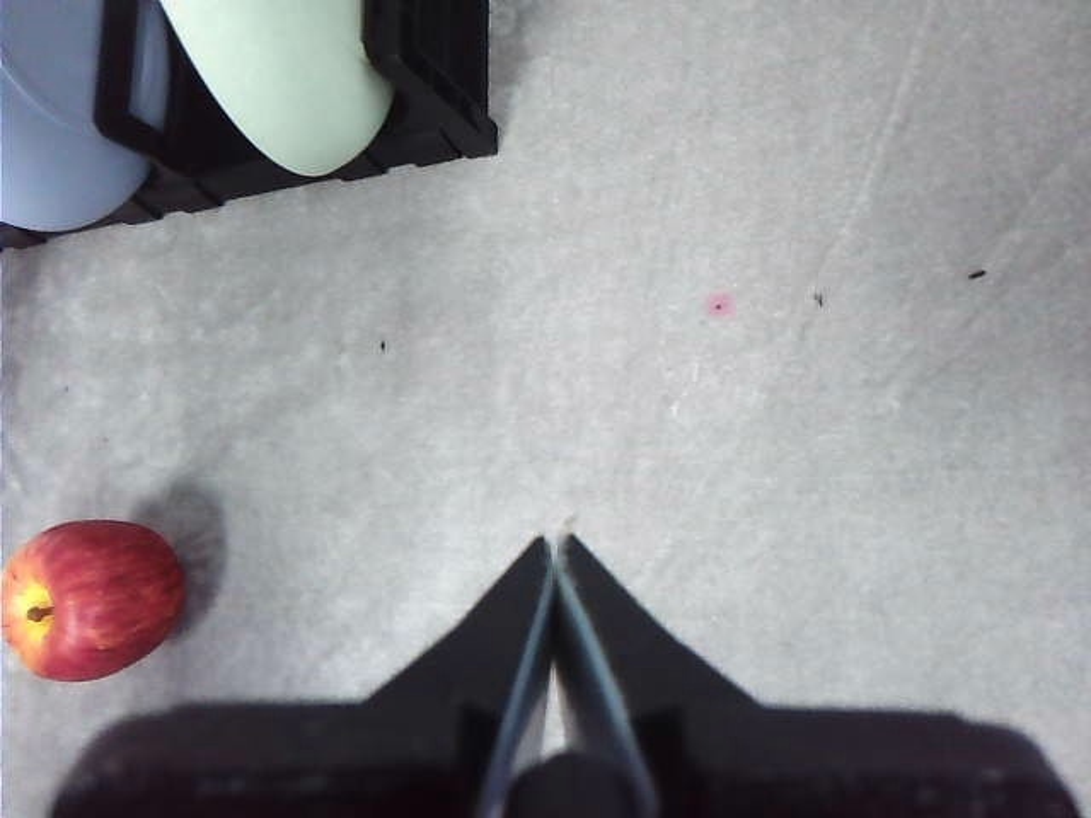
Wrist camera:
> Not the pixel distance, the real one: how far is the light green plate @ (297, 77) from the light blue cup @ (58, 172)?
approx. 15.5cm
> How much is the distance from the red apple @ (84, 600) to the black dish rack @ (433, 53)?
approx. 27.6cm
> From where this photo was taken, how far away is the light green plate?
approx. 25.6cm
